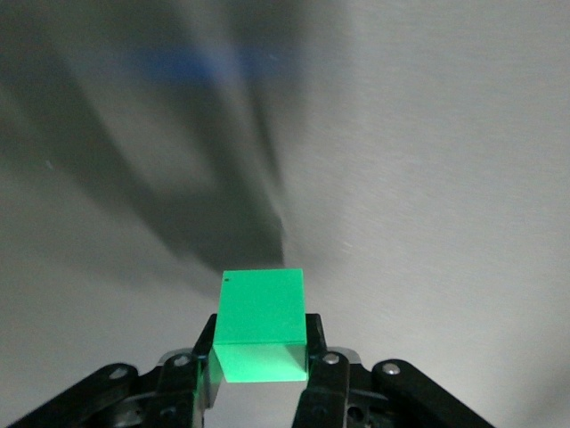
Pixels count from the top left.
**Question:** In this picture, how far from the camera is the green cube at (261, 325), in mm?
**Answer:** 128 millimetres

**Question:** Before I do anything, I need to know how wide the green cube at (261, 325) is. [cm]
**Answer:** 3.4 centimetres

